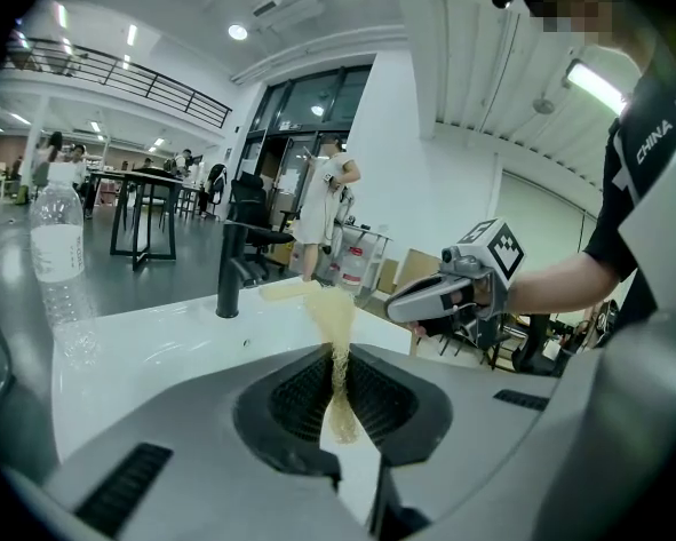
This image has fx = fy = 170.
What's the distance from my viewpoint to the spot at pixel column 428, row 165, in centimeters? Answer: 205 cm
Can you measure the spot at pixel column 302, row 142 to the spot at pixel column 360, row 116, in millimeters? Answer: 1491 mm
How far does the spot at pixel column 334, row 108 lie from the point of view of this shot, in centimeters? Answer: 285 cm
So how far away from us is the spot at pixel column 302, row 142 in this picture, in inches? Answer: 126 in
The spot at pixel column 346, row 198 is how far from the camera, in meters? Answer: 1.74 m
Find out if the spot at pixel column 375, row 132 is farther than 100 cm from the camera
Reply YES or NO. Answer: YES
